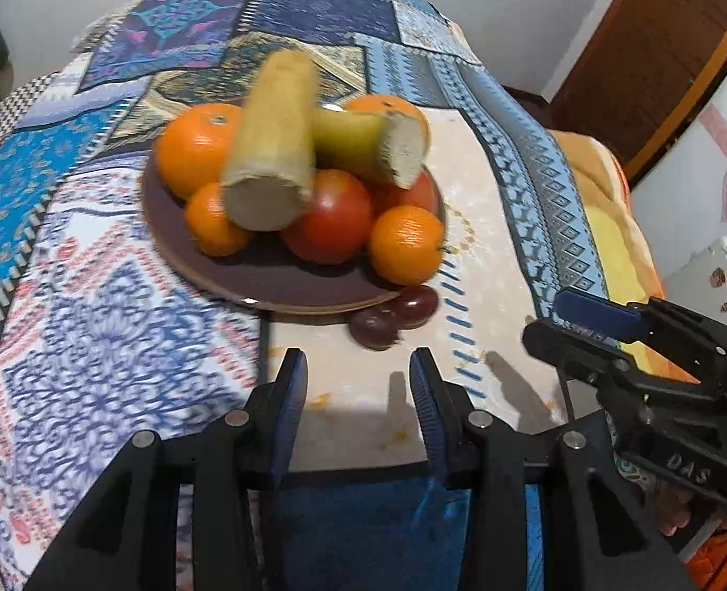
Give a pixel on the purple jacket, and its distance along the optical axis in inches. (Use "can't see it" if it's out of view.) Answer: can't see it
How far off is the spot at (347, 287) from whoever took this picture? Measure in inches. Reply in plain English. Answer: The camera is 6.2 inches from the spot at (347, 287).
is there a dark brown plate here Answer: yep
